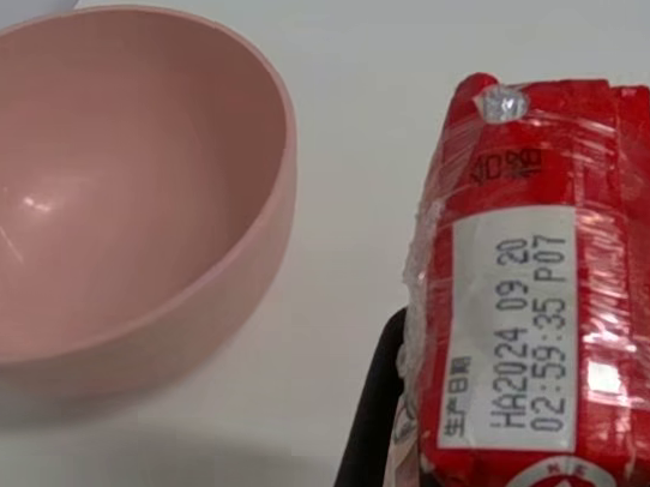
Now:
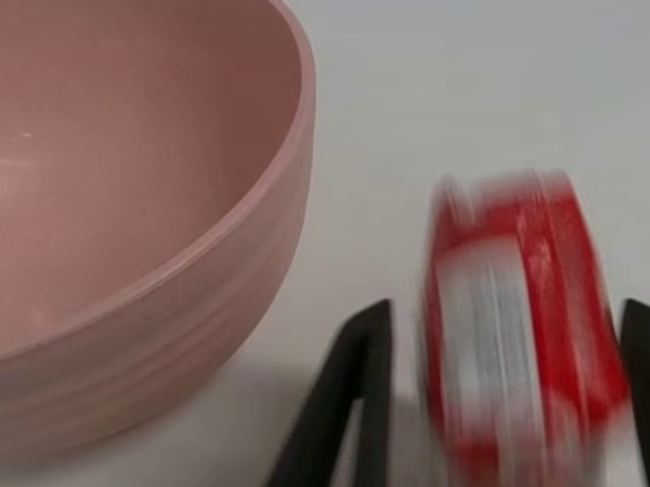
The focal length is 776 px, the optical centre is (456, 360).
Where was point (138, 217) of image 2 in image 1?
[170, 210]
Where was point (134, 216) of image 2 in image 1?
[167, 210]
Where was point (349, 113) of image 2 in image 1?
[317, 107]
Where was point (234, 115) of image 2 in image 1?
[237, 129]
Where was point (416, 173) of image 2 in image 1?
[376, 154]
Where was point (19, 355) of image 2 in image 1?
[147, 324]
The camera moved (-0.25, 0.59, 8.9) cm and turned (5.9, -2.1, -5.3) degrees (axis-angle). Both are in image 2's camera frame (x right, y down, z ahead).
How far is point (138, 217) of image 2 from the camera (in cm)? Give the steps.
In image 1: (170, 210)
Lens distortion: small
With the camera's turn undone = (170, 210) rotated by (-5.9, 2.1, 5.3) degrees = (217, 269)
Parallax in x = 217 - 138 = 79 px
Pixels from centre = 217 - 456 = -239 px
Depth = (focal length · move right - pixels from centre · move ahead) / parallax = (776 · (-0.25) - (-239) · 8.9) / 79 = (-194 - (-2127.1)) / 79 = 1933.1 / 79 = 24.5 cm
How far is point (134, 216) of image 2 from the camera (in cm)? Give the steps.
In image 1: (167, 210)
Lens distortion: small
With the camera's turn undone = (167, 210) rotated by (-5.9, 2.1, 5.3) degrees = (214, 269)
Parallax in x = 214 - 134 = 80 px
Pixels from centre = 214 - 456 = -242 px
Depth = (focal length · move right - pixels from centre · move ahead) / parallax = (776 · (-0.25) - (-242) · 8.9) / 80 = (-194 - (-2153.8)) / 80 = 1959.8 / 80 = 24.5 cm
